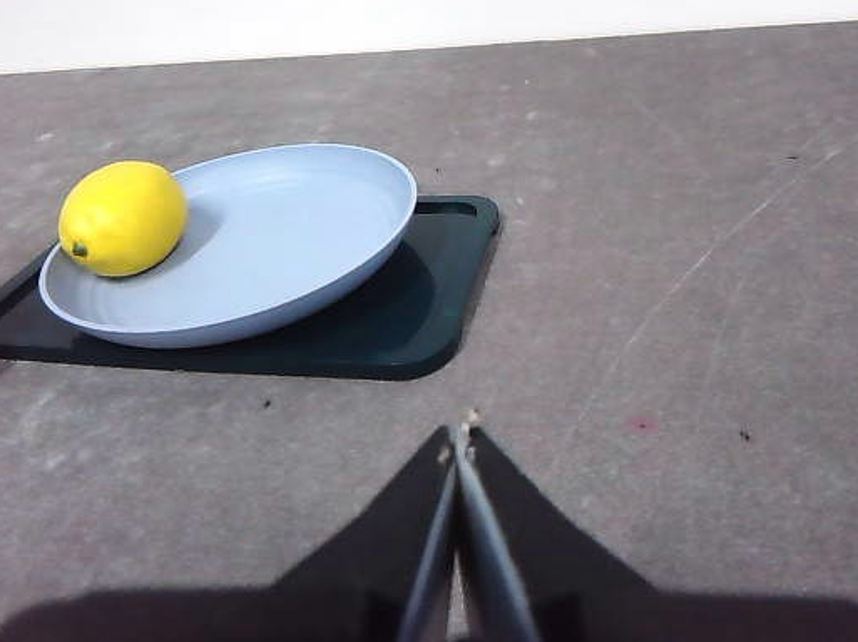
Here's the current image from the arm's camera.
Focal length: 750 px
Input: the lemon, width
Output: Looks like 68 millimeters.
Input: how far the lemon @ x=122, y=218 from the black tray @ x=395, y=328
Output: ~158 millimeters
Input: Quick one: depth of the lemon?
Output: It's 391 millimeters away.
